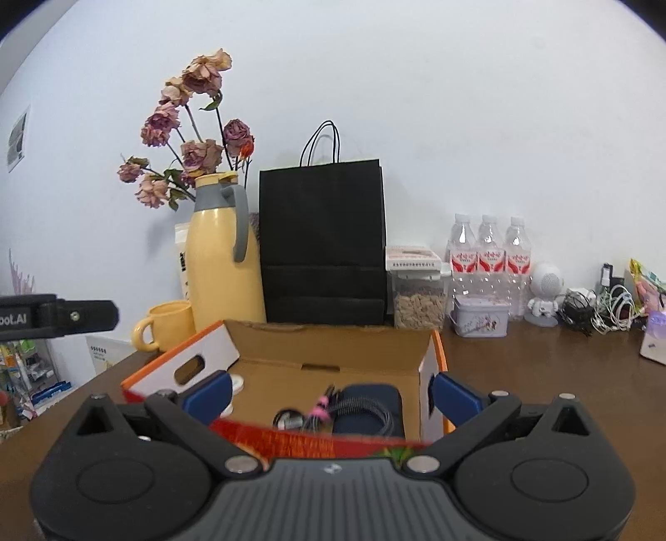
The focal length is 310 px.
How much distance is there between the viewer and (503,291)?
0.58 metres

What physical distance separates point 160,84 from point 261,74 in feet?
1.24

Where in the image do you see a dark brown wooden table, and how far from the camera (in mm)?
(541, 374), 385 mm

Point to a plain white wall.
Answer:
(457, 104)

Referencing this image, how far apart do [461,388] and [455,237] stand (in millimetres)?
574

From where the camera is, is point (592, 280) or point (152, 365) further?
point (592, 280)

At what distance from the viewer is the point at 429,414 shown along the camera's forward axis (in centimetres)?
29.0

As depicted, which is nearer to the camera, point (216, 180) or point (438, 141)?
point (216, 180)

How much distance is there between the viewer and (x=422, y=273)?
0.53 m

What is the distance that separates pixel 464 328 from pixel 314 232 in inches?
13.34

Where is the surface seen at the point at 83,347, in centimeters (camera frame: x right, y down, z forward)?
(-114.4, 21.4, 105.5)

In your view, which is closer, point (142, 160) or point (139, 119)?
point (142, 160)

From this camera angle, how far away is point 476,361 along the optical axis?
1.470 feet

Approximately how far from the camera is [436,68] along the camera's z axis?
1.723ft

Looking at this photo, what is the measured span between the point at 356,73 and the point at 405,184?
0.963 feet

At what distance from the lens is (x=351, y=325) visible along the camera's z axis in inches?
23.97

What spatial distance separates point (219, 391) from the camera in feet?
0.37

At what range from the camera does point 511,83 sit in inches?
19.29

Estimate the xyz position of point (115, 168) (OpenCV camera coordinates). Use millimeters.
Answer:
(-738, -445, 780)
